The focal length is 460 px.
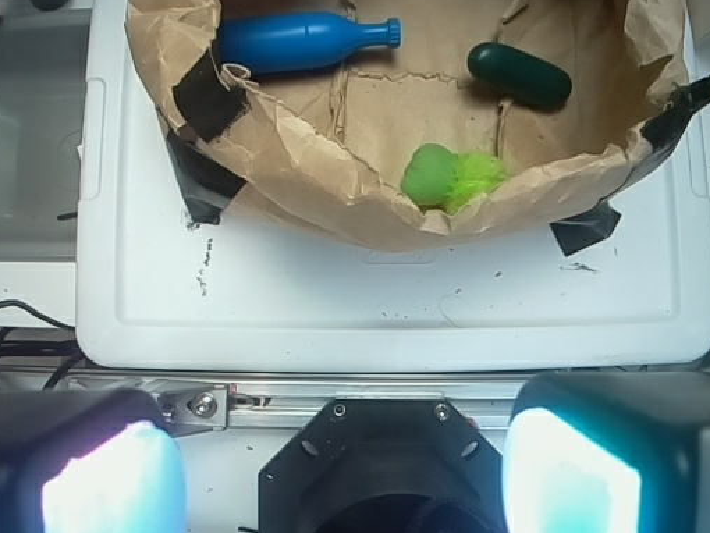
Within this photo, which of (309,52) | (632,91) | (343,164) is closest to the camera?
(343,164)

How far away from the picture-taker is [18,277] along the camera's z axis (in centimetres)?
28.6

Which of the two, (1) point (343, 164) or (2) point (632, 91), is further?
(2) point (632, 91)

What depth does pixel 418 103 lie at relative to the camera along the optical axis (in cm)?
29.6

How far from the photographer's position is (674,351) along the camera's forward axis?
290 millimetres

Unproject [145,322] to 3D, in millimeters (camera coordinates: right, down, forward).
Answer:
(-130, 35, 278)

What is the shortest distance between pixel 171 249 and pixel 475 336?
0.642 feet

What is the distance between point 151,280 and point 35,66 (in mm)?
191

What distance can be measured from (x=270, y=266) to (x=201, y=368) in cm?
7.6

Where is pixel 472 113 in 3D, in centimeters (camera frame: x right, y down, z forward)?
(7.6, -9.9, 29.7)

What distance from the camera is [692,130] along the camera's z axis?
0.994 ft

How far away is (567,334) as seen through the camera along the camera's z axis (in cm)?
28.7

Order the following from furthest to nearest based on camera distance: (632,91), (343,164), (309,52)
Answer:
(309,52), (632,91), (343,164)

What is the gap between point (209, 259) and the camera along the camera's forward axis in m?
0.28

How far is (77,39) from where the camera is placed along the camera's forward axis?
30.5 cm

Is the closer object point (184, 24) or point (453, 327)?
point (184, 24)

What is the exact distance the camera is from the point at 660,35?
0.19 metres

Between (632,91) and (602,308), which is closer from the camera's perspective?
(632,91)

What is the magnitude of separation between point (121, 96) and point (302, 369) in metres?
0.21

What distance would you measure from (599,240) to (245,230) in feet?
0.72

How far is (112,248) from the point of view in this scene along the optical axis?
0.28 m

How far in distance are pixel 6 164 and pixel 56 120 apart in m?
0.05

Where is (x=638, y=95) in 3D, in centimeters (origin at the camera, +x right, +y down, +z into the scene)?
(13.3, -8.0, 21.3)
